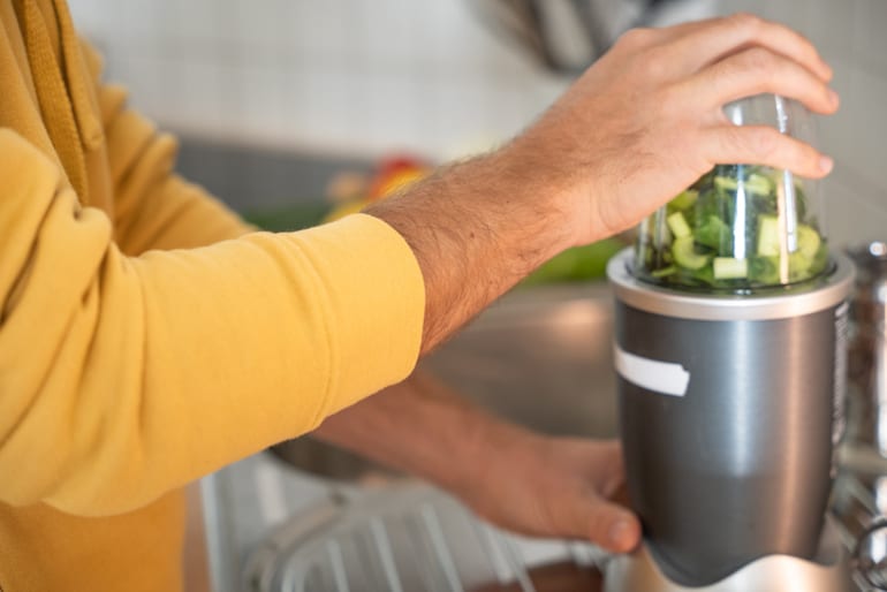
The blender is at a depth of 92 cm.
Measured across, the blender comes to 12 cm.
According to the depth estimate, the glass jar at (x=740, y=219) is 93 cm from the camera.
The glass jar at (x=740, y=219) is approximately 11 cm in width.
